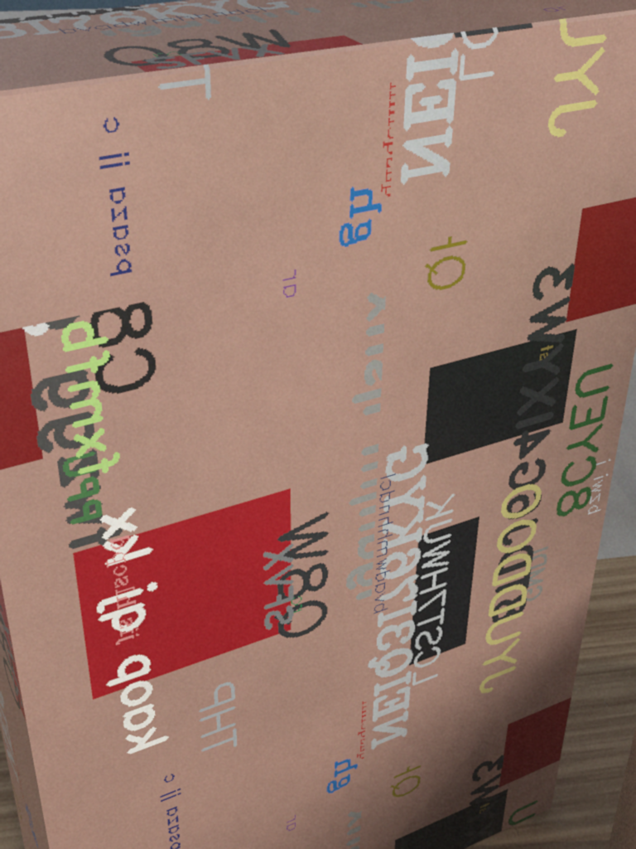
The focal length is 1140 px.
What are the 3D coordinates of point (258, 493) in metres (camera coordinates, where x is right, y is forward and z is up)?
(-0.015, 0.285, -0.017)

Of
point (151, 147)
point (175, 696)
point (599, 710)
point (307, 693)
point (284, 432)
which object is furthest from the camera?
point (599, 710)

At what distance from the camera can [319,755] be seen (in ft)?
1.145

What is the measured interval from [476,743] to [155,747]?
0.125 meters

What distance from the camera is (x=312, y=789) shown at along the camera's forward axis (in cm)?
35.6

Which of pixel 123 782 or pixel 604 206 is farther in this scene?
pixel 123 782

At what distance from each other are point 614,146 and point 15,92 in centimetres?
15.0

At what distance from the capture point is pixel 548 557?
1.165 ft

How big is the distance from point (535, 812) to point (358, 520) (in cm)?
18.6

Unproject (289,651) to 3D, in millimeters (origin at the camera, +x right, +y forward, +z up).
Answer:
(-8, 319, -63)

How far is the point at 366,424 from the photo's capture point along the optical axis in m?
0.291

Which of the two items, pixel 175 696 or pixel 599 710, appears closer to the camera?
pixel 175 696

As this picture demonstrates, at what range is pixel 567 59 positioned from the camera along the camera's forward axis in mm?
264

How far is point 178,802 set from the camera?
32.8 cm

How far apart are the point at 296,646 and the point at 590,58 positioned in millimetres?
172

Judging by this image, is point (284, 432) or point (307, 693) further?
point (307, 693)

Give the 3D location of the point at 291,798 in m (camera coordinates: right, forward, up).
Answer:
(-0.008, 0.353, -0.116)

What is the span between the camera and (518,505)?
0.335 metres

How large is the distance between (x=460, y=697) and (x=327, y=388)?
0.140 metres

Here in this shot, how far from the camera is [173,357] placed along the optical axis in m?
0.253

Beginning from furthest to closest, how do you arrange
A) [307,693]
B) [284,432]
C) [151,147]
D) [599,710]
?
[599,710] > [307,693] > [284,432] > [151,147]

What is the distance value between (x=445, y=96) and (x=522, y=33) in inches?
0.89

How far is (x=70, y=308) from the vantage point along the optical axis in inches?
9.26
